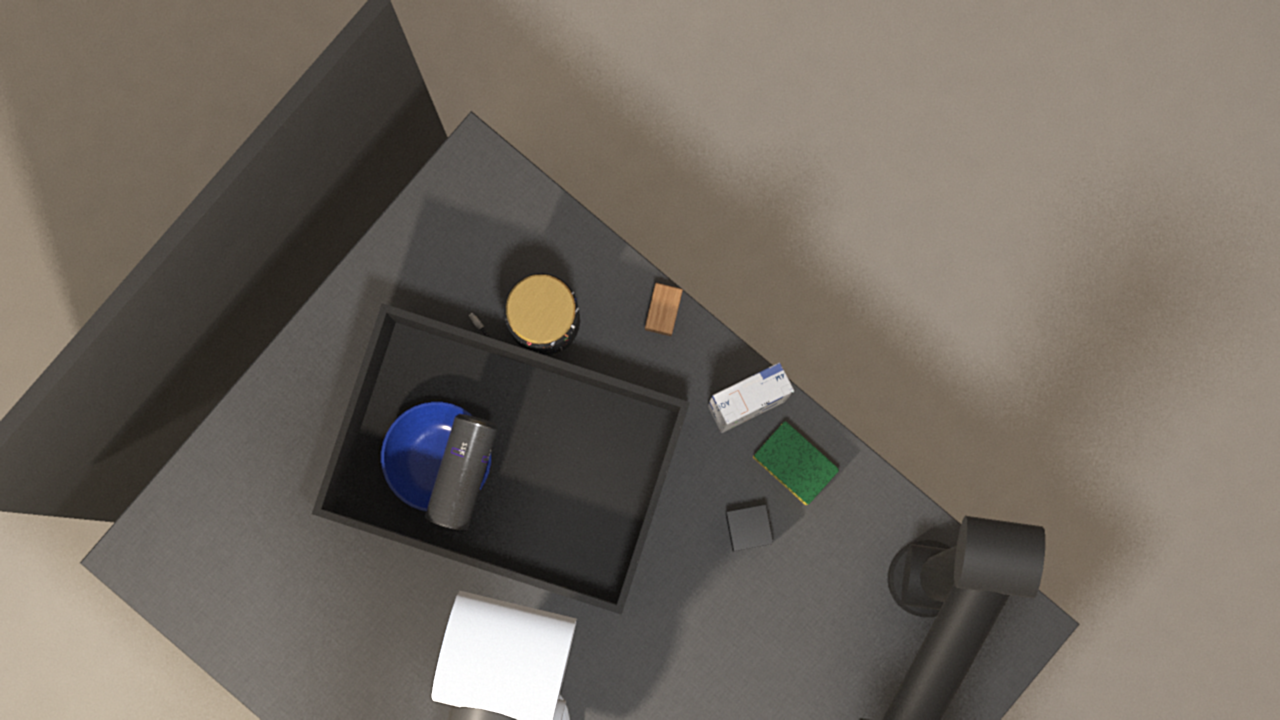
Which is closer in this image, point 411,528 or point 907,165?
point 411,528

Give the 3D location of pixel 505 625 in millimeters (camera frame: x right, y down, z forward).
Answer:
(-119, 234, 2189)

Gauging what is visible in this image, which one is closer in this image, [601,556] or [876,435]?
[601,556]

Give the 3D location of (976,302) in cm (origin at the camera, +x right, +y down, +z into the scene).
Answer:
(53.5, -9.1, 394.7)

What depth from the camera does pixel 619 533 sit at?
3.011 metres

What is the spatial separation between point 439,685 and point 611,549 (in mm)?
835

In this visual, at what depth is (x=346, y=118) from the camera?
9.967ft

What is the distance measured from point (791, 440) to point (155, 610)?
2.611ft

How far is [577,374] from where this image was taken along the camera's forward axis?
2920 millimetres

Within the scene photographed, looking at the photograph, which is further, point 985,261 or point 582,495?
point 985,261

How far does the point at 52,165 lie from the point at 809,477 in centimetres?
156.3

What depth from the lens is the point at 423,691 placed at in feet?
9.832

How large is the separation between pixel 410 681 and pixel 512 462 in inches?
11.46

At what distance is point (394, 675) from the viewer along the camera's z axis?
2998 millimetres

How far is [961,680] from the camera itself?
250.7 cm

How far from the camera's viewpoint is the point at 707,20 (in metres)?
3.984

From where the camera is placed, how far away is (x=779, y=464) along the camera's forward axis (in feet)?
9.815

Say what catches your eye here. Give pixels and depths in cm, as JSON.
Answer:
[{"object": "box", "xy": [750, 397], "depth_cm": 284.7}, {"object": "can", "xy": [461, 473], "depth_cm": 291.9}]
